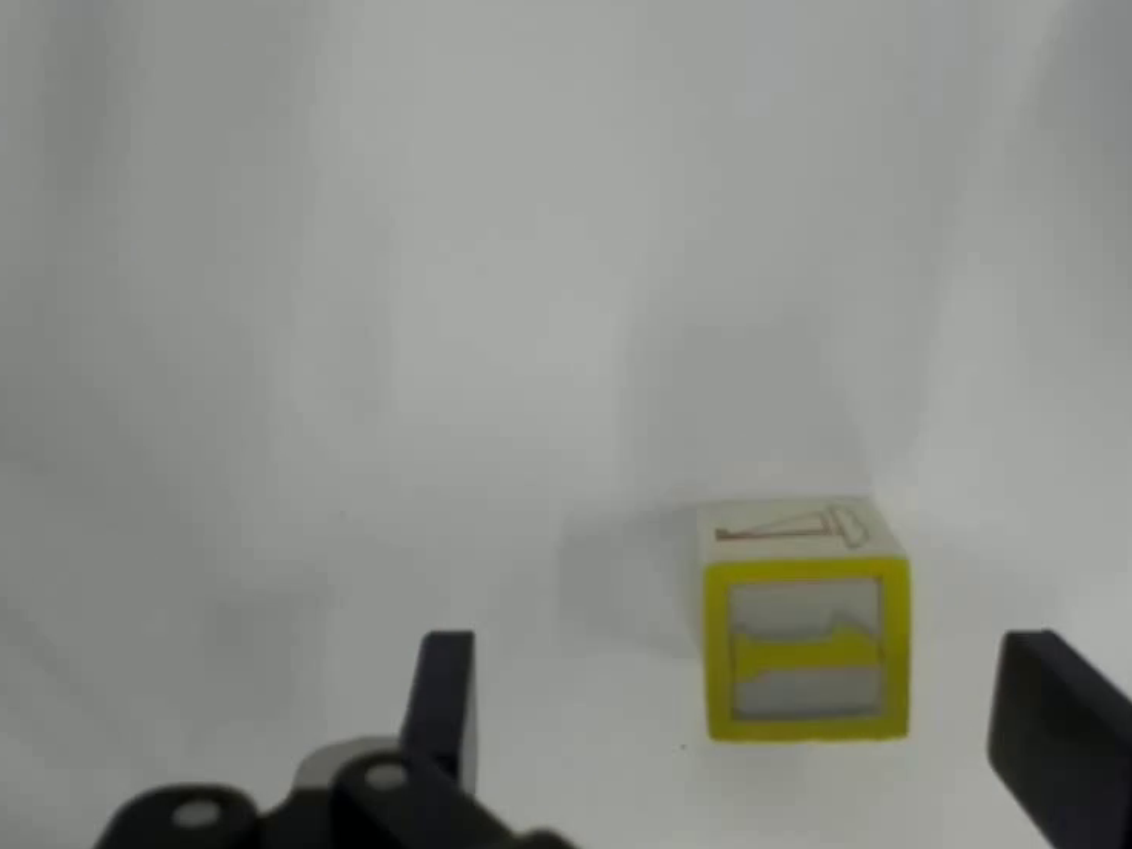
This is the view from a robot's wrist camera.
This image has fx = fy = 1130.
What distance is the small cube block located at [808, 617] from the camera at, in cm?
17 cm
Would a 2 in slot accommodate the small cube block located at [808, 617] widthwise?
Yep
